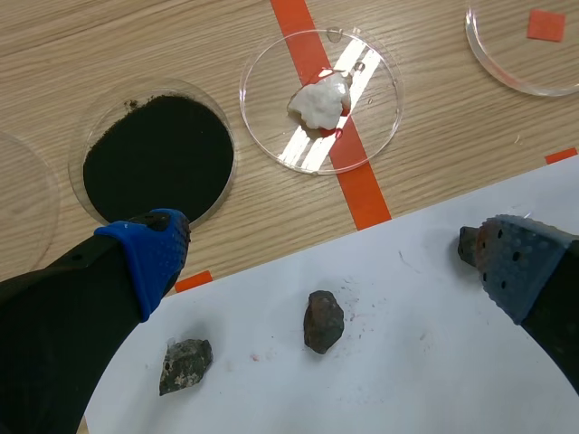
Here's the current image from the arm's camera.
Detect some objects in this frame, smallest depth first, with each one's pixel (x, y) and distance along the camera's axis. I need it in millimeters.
1. white paper sheet: [422, 349], 181 mm
2. orange tape strip: [203, 278], 186 mm
3. clear petri dish: [29, 190], 193 mm
4. orange tape strip: [367, 206], 194 mm
5. black powder: [168, 152], 194 mm
6. orange tape strip: [555, 157], 200 mm
7. clear petri dish: [114, 105], 201 mm
8. clear petri dish: [270, 78], 206 mm
9. clear petri dish: [496, 31], 212 mm

